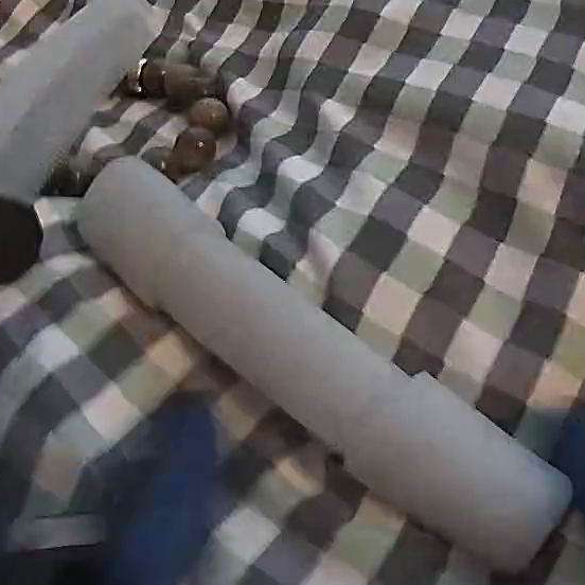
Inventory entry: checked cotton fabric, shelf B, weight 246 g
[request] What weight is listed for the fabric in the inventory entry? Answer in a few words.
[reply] 246 g
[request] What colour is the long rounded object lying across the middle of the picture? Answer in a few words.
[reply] Pale grey or white
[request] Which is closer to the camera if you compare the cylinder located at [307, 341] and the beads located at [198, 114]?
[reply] the cylinder
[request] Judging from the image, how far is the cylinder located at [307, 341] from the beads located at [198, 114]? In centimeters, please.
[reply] 9.1 cm
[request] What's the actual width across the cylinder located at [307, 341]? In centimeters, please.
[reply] 1.8 cm
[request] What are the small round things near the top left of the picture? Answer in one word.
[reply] Beads
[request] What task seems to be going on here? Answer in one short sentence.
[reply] The gripper seems to be reaching for an object lying on a cloth.
